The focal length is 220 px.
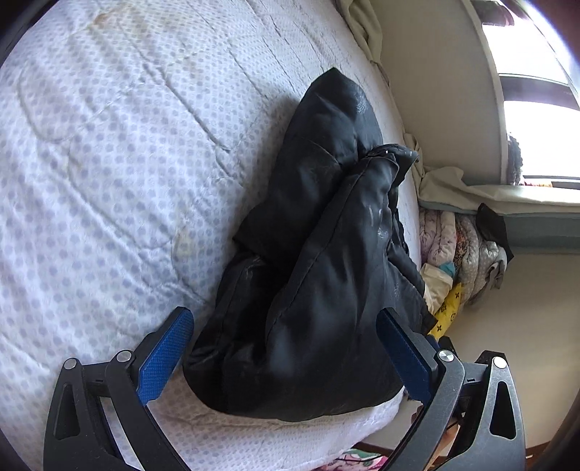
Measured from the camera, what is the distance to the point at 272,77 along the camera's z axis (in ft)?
0.526

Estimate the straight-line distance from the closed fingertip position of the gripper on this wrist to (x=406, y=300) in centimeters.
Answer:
16.9

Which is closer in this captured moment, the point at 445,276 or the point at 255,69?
the point at 255,69

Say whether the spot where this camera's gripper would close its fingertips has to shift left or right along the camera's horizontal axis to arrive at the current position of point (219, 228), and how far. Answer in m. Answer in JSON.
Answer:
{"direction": "left", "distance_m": 0.035}

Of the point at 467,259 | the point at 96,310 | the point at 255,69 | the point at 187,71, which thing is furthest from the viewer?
the point at 467,259

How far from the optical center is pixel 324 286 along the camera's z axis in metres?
0.104

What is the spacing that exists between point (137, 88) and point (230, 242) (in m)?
0.105

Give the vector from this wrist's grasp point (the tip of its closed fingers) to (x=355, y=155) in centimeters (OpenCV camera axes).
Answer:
(5.0, -9.7, 0.8)

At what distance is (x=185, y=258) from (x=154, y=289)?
2.2 cm

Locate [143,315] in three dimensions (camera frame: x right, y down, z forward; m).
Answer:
(-0.064, 0.032, 0.084)

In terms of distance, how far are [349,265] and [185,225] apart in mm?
85

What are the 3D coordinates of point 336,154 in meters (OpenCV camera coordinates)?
(0.033, -0.057, 0.128)

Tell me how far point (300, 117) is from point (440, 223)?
0.965 metres

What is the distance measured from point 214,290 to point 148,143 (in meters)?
0.085

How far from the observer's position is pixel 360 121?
14.1 centimetres

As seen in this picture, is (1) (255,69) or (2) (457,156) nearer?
(1) (255,69)

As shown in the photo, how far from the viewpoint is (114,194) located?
2.91 inches

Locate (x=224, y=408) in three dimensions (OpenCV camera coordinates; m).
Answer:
(-0.031, 0.086, 0.093)

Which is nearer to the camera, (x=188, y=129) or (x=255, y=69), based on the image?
(x=188, y=129)

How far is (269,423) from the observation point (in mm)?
142

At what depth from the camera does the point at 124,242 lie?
78 mm

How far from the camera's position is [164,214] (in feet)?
0.308

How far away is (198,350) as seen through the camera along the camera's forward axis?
0.314 ft

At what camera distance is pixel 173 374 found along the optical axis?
0.091m

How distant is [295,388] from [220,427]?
70 millimetres

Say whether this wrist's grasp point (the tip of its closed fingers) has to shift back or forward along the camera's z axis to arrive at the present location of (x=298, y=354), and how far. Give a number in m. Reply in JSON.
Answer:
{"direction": "back", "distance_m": 0.035}

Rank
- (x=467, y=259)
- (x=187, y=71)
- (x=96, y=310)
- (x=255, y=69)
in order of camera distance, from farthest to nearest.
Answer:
1. (x=467, y=259)
2. (x=255, y=69)
3. (x=187, y=71)
4. (x=96, y=310)
